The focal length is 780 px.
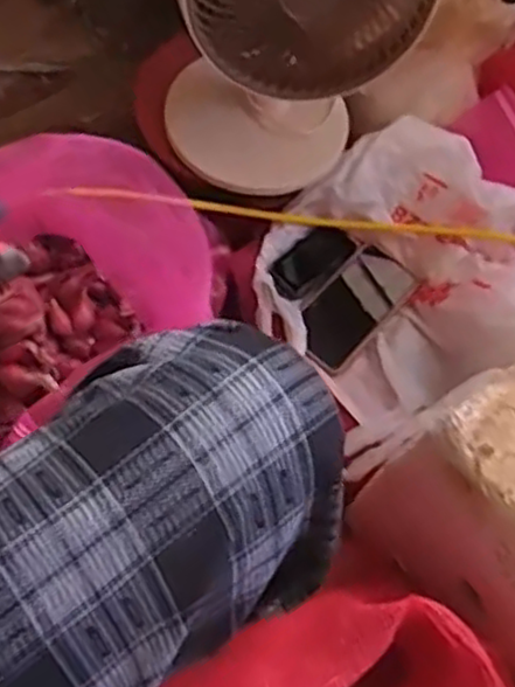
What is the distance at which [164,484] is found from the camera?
37.5 cm

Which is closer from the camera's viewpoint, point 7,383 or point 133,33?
point 7,383

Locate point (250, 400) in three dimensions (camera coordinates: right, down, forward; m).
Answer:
(-0.004, 0.028, 0.399)

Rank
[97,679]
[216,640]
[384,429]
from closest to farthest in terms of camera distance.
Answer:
[97,679] < [216,640] < [384,429]

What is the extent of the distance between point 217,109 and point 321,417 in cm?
58.6

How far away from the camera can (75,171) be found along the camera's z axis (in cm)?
63.1

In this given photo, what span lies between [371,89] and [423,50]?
0.238ft

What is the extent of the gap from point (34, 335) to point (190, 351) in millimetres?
309

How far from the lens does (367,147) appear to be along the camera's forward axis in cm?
90.9

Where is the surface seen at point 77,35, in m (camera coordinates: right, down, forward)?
(-0.286, -0.490, 1.192)

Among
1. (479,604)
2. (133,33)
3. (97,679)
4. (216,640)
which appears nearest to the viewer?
(97,679)

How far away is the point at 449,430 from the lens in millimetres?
580

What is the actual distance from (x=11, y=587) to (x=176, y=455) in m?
0.096

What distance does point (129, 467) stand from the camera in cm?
37.6

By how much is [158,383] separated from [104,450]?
0.046 m

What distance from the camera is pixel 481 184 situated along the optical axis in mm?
921

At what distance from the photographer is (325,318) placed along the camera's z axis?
4.167 ft

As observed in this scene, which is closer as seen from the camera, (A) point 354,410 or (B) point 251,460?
(B) point 251,460

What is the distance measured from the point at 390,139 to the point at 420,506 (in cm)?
44.9

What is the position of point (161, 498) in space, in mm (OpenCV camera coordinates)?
(-46, 73, 374)

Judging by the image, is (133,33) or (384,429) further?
(133,33)

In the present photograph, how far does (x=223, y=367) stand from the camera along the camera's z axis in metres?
0.407

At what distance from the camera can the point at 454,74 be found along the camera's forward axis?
0.941 meters
